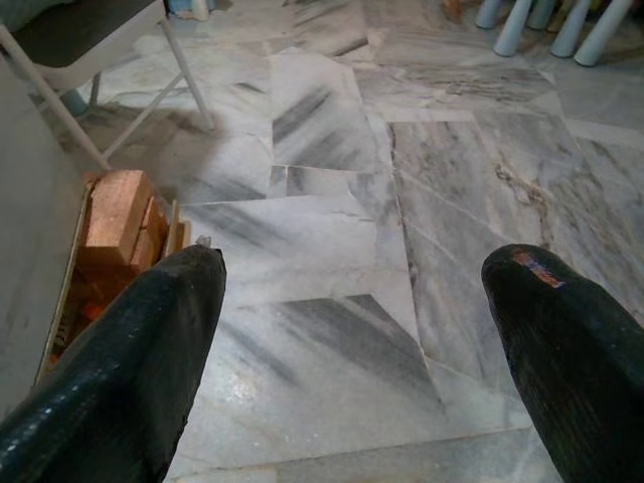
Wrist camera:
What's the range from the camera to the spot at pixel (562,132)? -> 1.362 m
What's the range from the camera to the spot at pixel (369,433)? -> 0.763 m
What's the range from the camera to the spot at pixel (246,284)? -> 0.938 m
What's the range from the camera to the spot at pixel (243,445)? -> 0.736 m
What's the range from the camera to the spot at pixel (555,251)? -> 1.045 m
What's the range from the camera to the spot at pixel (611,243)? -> 1.072 m
